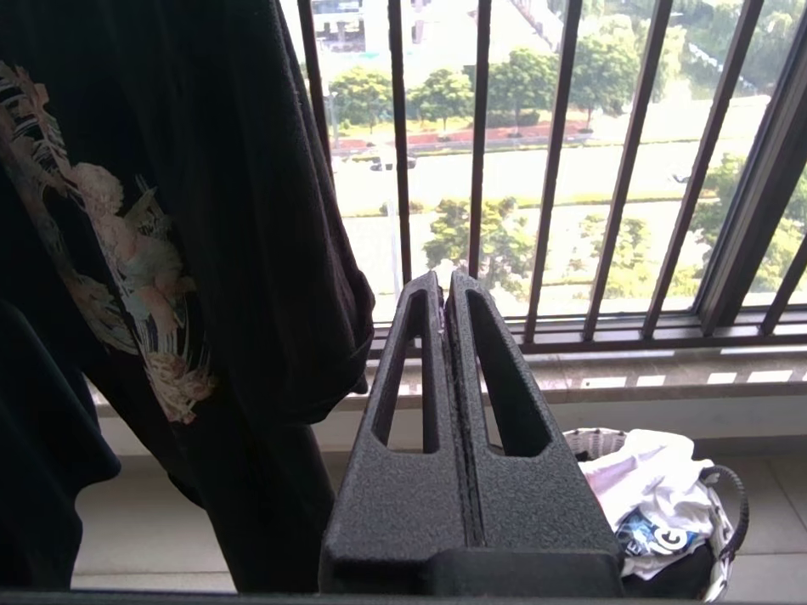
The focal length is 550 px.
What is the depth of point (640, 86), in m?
0.851
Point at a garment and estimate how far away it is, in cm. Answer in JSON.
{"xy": [648, 487], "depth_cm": 89.8}
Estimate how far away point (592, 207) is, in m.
1.014
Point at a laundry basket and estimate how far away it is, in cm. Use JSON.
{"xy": [595, 443], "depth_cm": 100.5}
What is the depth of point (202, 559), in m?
1.215
